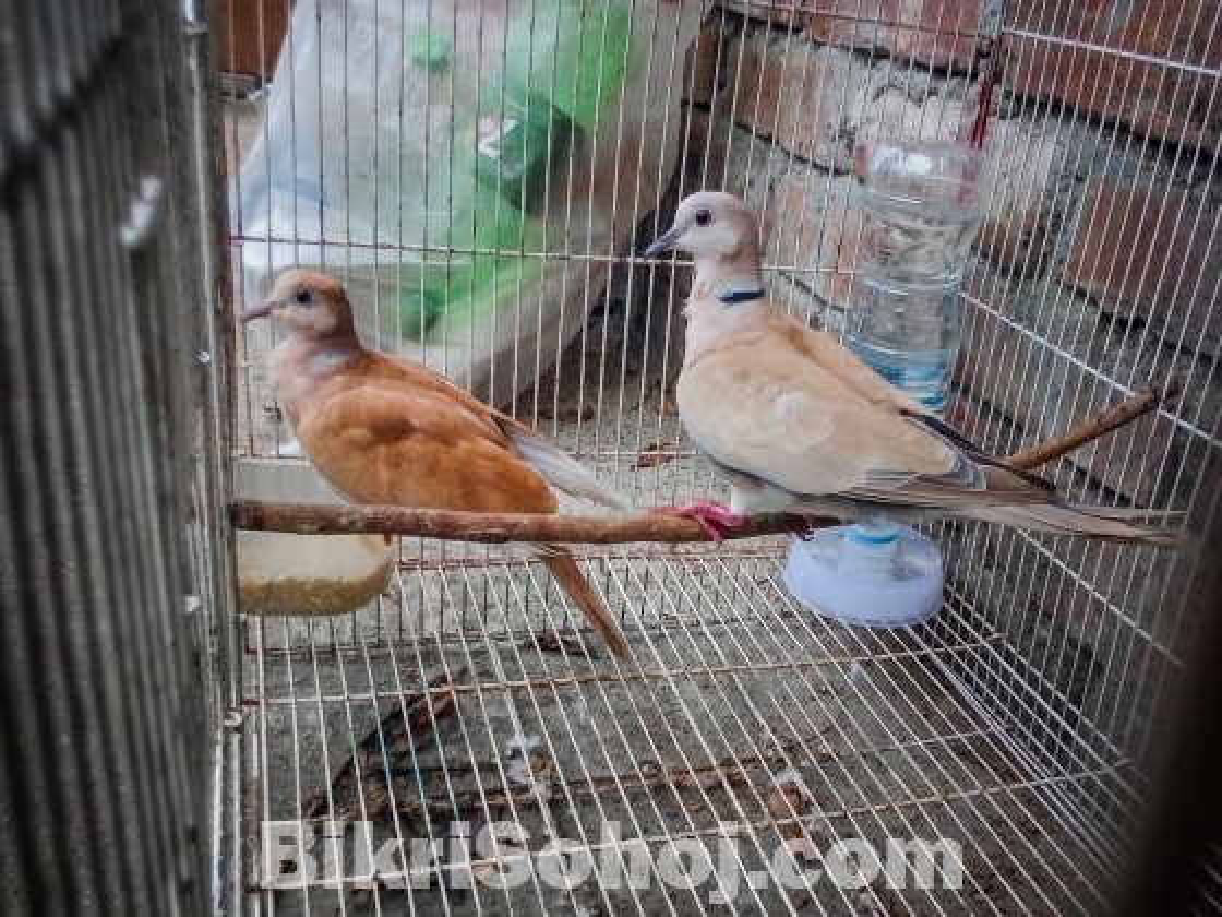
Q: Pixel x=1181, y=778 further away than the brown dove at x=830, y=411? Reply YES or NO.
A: NO
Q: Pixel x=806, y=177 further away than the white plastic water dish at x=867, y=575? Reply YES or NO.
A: YES
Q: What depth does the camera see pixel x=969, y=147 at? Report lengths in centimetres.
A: It's roughly 96.6 cm from the lens.
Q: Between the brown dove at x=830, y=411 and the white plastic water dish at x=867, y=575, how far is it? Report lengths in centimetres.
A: Straight line: 21.2 cm.
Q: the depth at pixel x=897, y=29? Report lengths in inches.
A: Pixel x=897, y=29 sits about 39.9 in away.
